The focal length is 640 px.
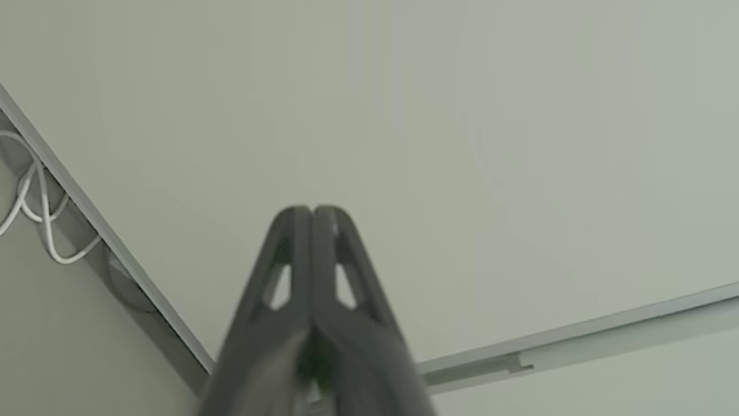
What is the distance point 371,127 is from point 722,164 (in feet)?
1.327

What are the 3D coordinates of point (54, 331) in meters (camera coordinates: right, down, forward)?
(-0.381, 0.150, 0.746)

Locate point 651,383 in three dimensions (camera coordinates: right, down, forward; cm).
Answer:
(40.9, 25.3, 94.5)

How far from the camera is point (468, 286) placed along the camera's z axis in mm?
843

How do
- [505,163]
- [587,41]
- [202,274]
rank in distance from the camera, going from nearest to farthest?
1. [587,41]
2. [505,163]
3. [202,274]

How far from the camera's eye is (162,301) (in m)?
0.857

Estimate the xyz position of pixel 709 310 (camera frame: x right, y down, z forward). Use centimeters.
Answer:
(45.5, 13.6, 87.2)

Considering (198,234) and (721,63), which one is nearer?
(721,63)

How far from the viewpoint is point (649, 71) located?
26.53 inches

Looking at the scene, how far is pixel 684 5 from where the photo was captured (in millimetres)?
634

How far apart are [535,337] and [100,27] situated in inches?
26.94

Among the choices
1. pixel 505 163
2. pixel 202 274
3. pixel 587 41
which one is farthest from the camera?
pixel 202 274

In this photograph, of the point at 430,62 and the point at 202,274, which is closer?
the point at 430,62

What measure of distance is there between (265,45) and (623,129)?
40.4cm

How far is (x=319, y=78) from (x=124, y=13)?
21.4 centimetres

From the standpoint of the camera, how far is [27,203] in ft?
2.499

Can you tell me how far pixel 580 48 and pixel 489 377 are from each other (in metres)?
0.507

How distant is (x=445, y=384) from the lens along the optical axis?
949mm

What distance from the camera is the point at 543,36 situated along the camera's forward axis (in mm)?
651

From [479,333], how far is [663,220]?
28.0 centimetres

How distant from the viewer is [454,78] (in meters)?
0.676

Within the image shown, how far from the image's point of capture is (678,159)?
2.412ft

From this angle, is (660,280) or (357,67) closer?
(357,67)
